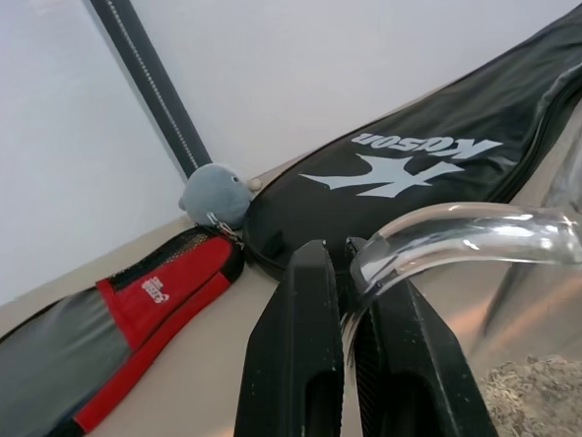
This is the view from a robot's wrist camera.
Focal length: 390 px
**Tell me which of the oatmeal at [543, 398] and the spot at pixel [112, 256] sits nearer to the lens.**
It looks like the oatmeal at [543, 398] is nearer.

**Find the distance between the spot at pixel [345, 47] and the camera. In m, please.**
It's about 0.681 m away.

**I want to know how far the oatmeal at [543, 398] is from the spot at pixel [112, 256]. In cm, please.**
About 45.1 cm, straight-line.

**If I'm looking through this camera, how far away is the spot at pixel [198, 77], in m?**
That's 0.634 m.

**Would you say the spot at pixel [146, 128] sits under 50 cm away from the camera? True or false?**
false

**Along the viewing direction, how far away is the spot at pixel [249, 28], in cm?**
62.9 cm, roughly.

